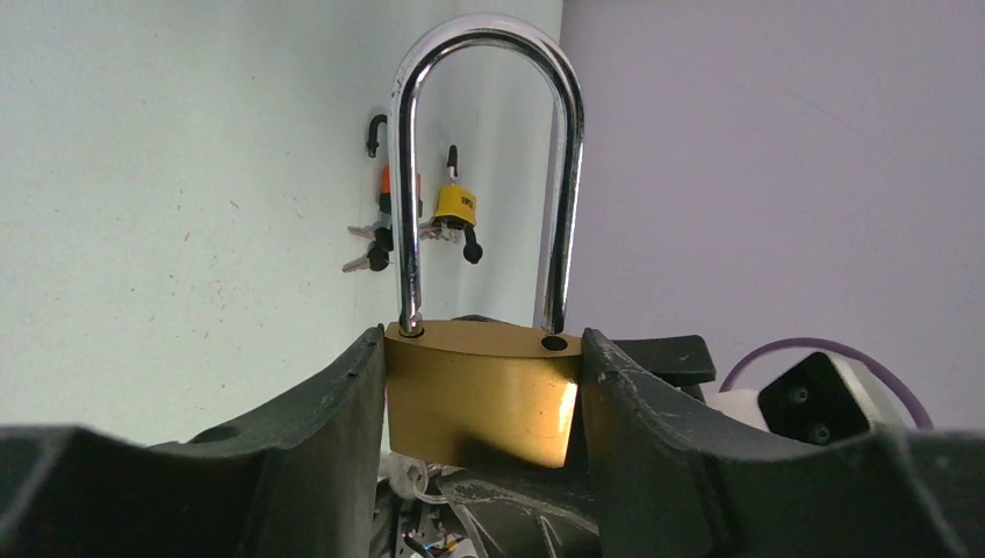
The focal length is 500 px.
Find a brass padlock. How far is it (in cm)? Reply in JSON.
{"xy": [480, 374], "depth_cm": 13.3}
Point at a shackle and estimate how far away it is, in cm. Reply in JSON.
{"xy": [473, 29], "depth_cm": 10.2}
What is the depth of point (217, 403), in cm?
32.2
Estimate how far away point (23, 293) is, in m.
0.228
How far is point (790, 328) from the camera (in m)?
0.712
